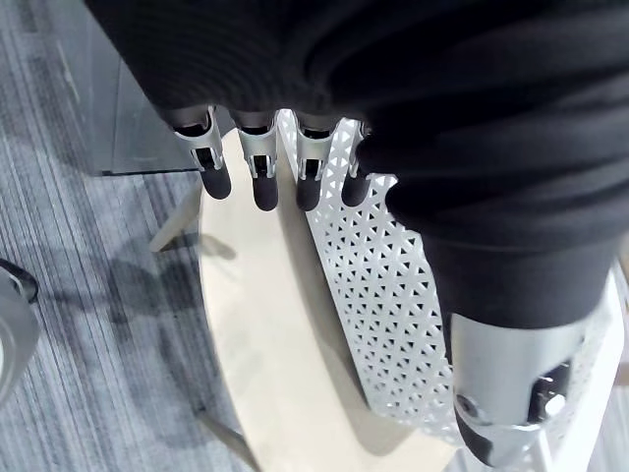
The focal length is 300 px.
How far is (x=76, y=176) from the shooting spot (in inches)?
19.92

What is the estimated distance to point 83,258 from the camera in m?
0.49

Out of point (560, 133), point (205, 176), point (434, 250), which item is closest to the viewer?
point (560, 133)

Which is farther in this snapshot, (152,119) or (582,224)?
(152,119)

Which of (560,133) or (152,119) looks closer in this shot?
(560,133)

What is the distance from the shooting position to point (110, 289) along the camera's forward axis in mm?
508

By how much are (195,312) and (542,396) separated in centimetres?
59.4

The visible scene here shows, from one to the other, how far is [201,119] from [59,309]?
549 mm

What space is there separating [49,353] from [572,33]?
64.3 cm

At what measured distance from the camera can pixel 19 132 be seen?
0.48 meters

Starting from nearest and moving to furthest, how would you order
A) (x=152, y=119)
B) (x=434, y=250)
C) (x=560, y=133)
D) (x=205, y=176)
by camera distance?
1. (x=560, y=133)
2. (x=434, y=250)
3. (x=205, y=176)
4. (x=152, y=119)

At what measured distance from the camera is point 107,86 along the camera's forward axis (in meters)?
0.38

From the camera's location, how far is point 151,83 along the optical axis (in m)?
0.07

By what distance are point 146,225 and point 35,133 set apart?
0.22m

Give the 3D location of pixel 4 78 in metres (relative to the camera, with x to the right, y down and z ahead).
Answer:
(-0.524, -0.277, 0.478)

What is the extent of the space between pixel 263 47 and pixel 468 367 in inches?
2.94

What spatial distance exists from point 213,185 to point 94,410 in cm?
54.3

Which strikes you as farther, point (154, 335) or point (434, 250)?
point (154, 335)

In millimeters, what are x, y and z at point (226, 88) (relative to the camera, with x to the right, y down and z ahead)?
(-19, -32, 61)

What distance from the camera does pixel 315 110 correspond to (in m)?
0.07

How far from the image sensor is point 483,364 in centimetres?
6.3

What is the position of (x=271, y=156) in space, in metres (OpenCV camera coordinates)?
(-0.022, -0.038, 0.128)

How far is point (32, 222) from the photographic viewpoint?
46.9cm
